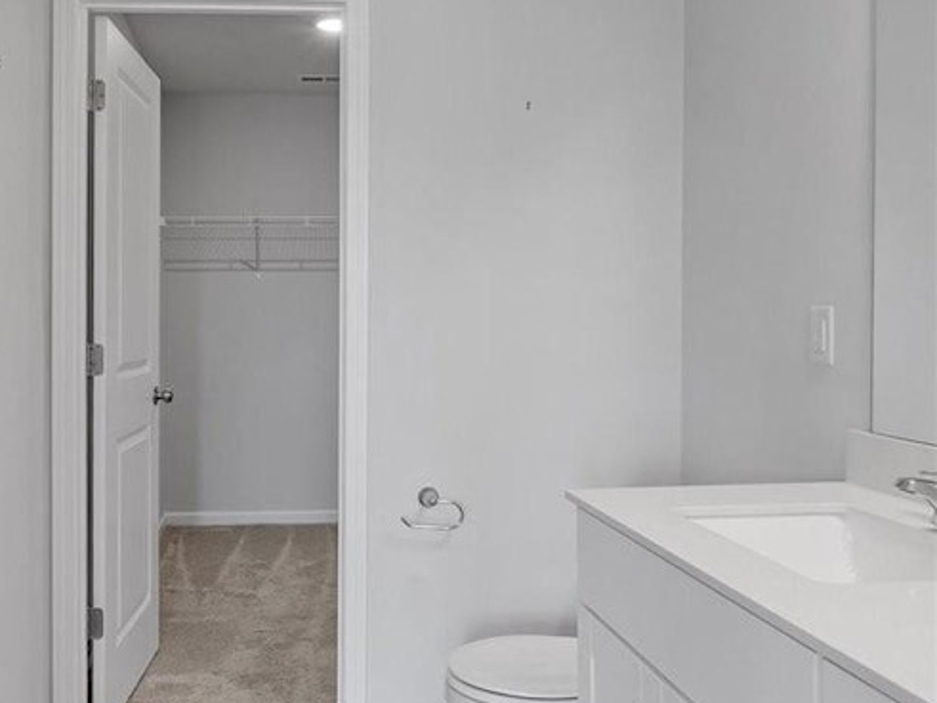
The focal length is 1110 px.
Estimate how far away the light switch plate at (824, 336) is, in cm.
220.9
